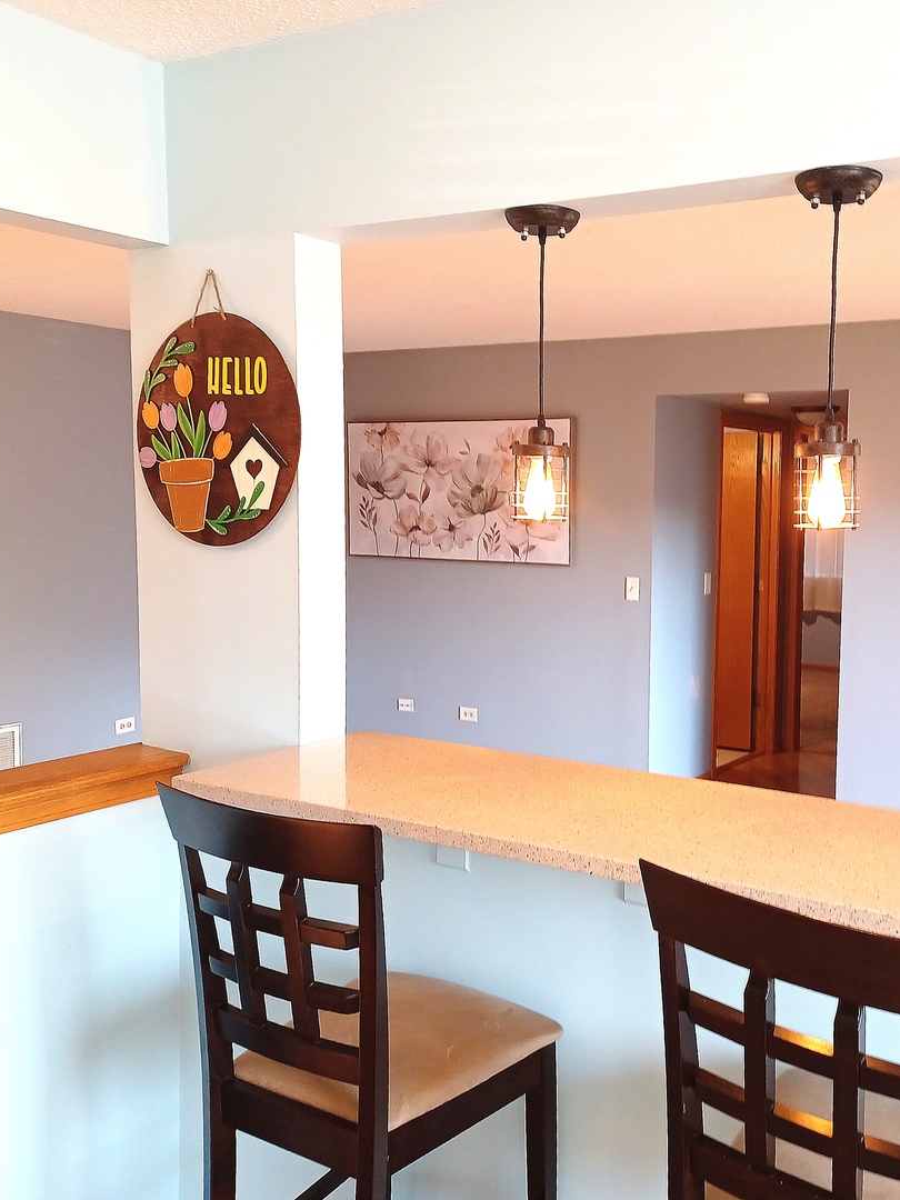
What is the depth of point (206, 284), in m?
2.249
